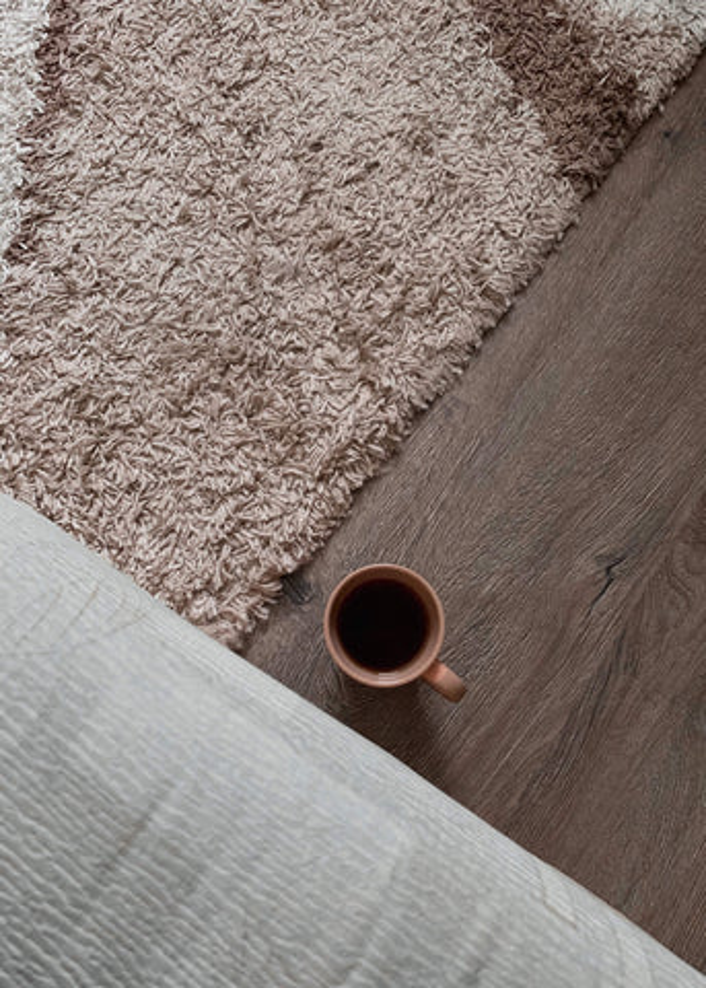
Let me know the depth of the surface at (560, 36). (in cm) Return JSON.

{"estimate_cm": 95.0}

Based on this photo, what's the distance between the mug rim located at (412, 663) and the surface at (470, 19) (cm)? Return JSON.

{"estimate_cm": 50.4}

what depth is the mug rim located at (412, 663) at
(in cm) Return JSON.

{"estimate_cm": 81.9}

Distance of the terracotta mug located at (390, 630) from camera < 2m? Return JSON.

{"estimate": true}

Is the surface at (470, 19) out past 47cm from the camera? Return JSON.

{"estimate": true}

